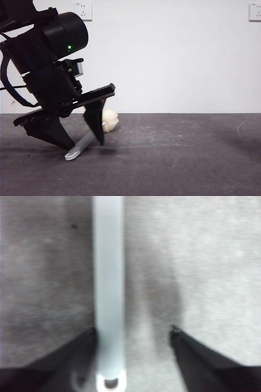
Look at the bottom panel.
Please estimate the fingertips' distance from the grey handle at (108,290). Report lengths in inches.
My estimate: 1.5in.
